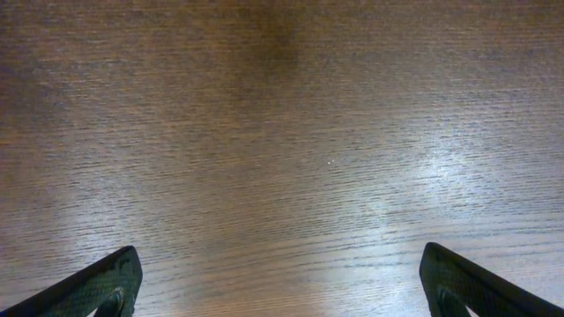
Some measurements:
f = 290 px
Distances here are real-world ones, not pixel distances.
### how far between point (346, 17) and point (479, 239)
Roughly is fine.
Point (346, 17) and point (479, 239) are 168 millimetres apart.

### Tell me how far into the scene point (248, 214) sits, measured from the camera. Roughly is fine.
Measured from the camera, point (248, 214) is 156 millimetres away.

### Looking from the camera, how much further away is point (327, 237) than point (346, 17)? Roughly is fine.
The camera's distance to point (327, 237) is greater than its distance to point (346, 17) by 54 millimetres.

### camera to point (56, 295) distance pls
Roughly is fine.
The camera is separated from point (56, 295) by 63 millimetres.

### What's the camera depth reading for point (63, 70)? Roughly is fine.
Judging by eye, point (63, 70) is 113 millimetres from the camera.

